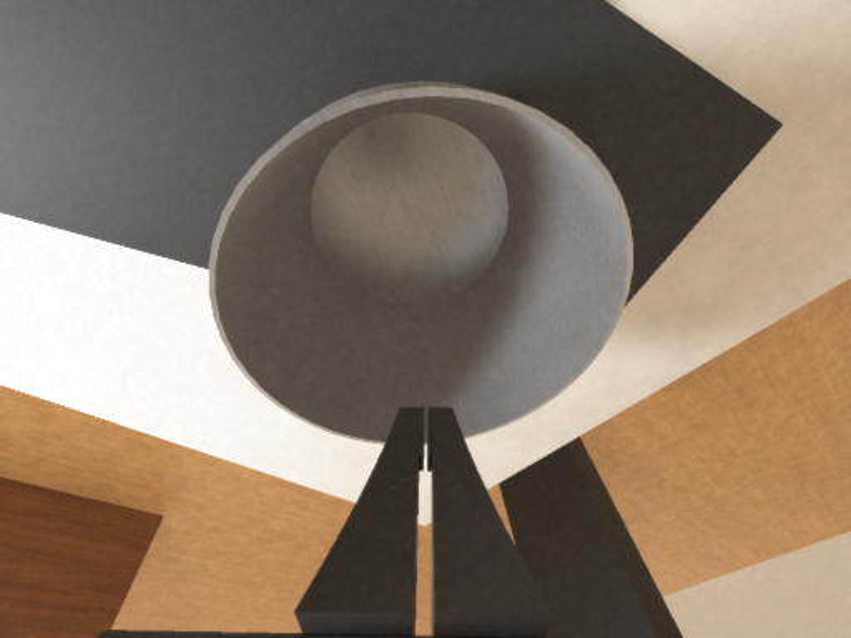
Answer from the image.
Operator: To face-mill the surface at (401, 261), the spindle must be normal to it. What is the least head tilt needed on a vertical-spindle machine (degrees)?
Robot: 0
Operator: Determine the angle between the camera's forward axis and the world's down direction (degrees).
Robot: 37
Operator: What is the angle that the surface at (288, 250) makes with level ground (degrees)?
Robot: 75
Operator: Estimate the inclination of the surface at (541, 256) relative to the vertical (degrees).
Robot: 12
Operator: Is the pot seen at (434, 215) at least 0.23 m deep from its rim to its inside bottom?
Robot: No
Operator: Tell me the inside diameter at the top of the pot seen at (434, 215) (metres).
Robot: 0.18
